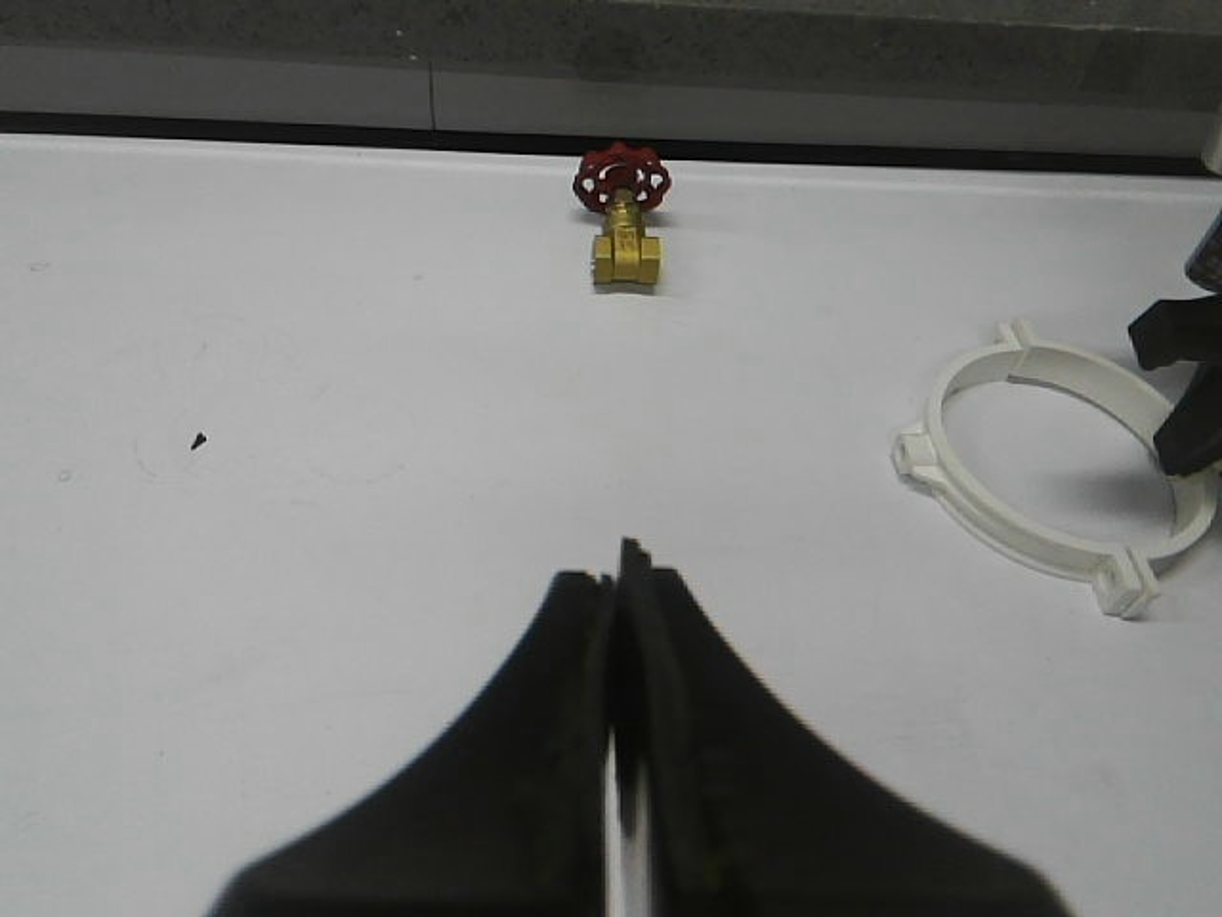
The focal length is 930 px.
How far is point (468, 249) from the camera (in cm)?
50.2
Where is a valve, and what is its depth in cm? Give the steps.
Location: (621, 182)
Edge pixels: (621, 142), (621, 279)
Apparent size = 279 - 142 = 137 px
Real size ≈ 7.4 cm
Depth = focal length × real size / apparent size = 930 × 7.4 / 137 = 50.2 cm
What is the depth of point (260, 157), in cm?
54.8
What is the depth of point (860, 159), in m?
0.584
